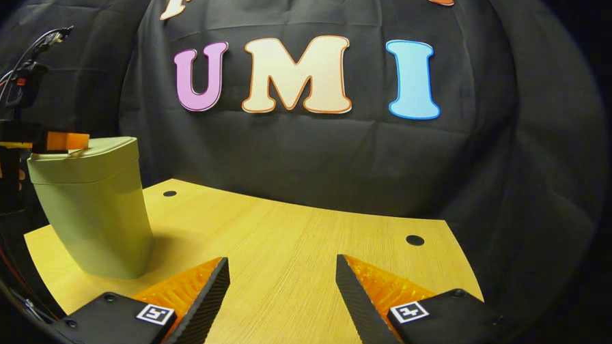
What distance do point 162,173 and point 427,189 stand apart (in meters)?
1.078

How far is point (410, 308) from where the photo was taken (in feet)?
0.235

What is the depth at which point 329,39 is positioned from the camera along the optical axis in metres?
0.599

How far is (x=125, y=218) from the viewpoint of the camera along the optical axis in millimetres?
278

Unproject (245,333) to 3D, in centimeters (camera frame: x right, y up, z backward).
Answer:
(-7.5, -25.7, -22.7)

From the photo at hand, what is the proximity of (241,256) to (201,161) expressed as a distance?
0.547 meters

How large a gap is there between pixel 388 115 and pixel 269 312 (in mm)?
619

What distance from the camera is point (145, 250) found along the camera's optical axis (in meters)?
0.342

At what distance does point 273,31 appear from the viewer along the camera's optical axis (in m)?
0.635

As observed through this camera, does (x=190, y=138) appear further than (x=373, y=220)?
Yes

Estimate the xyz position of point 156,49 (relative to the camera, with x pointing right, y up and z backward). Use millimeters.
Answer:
(-698, 696, -756)

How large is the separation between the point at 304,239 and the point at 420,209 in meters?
0.410

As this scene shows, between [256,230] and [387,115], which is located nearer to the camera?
[256,230]

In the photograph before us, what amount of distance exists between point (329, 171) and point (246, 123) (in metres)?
0.331

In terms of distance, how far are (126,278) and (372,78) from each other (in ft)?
2.712

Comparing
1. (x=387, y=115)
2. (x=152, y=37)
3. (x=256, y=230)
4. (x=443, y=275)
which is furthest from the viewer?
(x=152, y=37)

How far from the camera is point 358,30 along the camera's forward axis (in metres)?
0.575

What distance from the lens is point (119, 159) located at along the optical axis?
260 mm

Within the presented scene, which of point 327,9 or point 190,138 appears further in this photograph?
point 190,138

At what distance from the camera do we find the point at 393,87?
1.932ft

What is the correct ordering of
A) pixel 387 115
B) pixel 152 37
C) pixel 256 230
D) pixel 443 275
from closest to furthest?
pixel 443 275 → pixel 256 230 → pixel 387 115 → pixel 152 37

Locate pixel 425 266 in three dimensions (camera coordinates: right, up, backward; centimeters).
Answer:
(26.9, -22.6, -39.9)

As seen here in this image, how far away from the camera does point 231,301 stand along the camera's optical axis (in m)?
0.290
